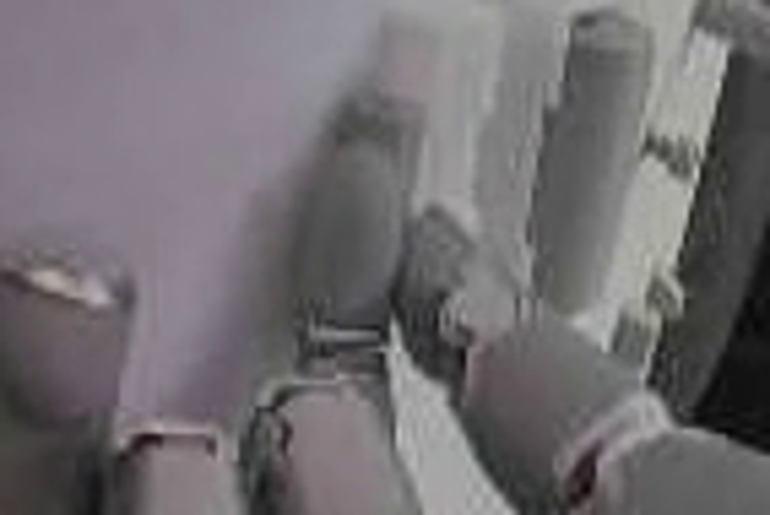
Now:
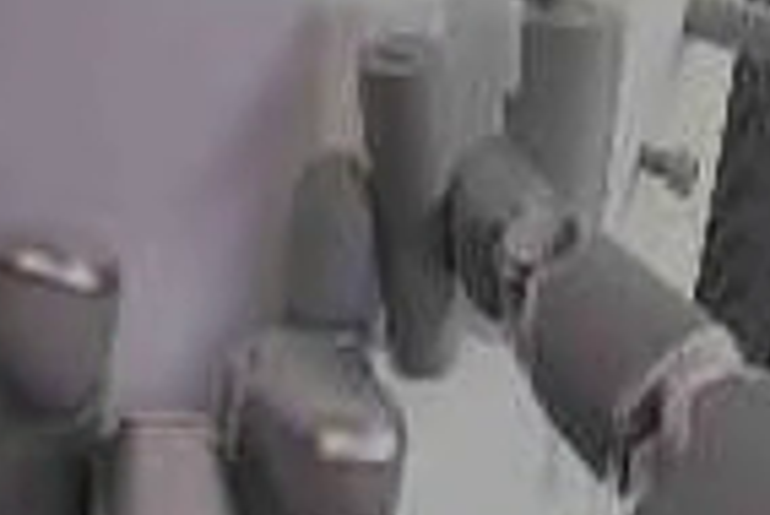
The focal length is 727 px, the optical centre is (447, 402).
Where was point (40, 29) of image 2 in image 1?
[135, 54]
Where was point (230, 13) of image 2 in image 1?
[300, 32]
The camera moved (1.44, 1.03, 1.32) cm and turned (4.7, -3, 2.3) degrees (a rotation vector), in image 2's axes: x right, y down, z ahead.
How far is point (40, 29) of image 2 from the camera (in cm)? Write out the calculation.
Same point in image 1: (135, 54)
Lens distortion: too large to triangulate
Depth by eye: about 8.3 cm
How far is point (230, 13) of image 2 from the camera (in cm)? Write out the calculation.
Same point in image 1: (300, 32)
Lens distortion: too large to triangulate
Depth by eye: about 10.7 cm
